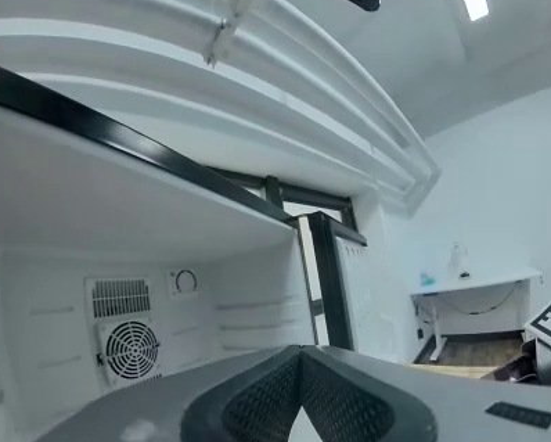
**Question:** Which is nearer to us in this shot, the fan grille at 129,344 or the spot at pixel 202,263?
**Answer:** The fan grille at 129,344.

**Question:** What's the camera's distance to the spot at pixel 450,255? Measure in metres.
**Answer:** 1.87 m.

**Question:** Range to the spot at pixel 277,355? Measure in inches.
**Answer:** 4 in.

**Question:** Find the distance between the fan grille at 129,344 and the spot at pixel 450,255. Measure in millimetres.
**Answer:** 2724 mm.

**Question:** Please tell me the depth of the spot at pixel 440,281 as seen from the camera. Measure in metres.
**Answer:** 1.91 m.

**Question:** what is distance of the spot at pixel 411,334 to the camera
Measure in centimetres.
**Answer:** 157 cm.

